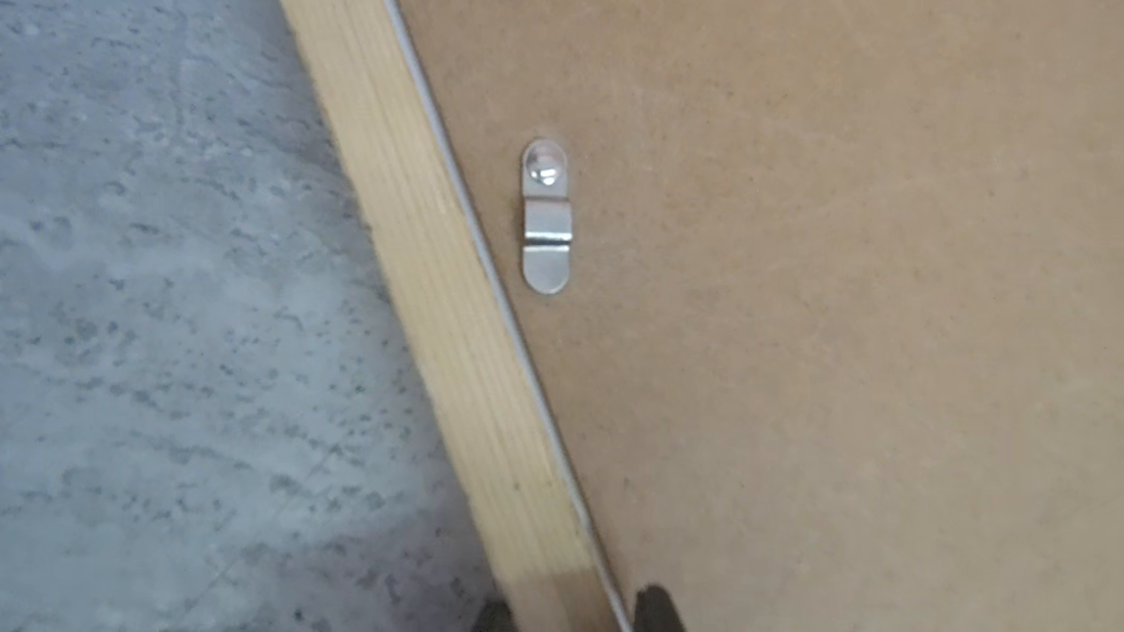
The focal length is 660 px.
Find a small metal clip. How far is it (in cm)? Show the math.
Location: (543, 161)
Edges: (545, 139), (548, 294)
Span in the image = sqrt((548 - 545)^2 + (294 - 139)^2) = 155 px
Real span: about 2.5 cm
Distance = focal length * real span / span in the image = 660 * 2.5 / 155 = 10.6 cm
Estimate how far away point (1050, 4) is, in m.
0.136
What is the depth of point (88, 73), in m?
0.108
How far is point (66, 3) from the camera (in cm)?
10.8
